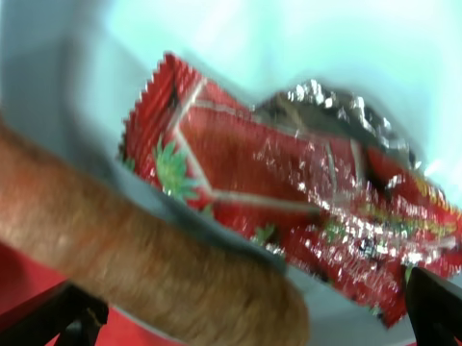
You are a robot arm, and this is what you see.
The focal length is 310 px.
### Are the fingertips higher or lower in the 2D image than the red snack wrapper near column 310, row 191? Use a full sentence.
The fingertips are lower in the 2D image.

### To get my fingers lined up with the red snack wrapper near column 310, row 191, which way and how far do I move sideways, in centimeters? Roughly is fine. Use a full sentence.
Lining my fingers up with the red snack wrapper near column 310, row 191 takes a sideways move of 2 cm right.

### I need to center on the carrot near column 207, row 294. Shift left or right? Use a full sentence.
Aligning the TCP with the carrot near column 207, row 294 requires a shift to the left.

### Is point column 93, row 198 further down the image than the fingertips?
No.

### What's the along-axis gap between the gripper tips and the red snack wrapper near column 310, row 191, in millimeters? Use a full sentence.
The axial distance from the jaws to the red snack wrapper near column 310, row 191 is 18 mm.

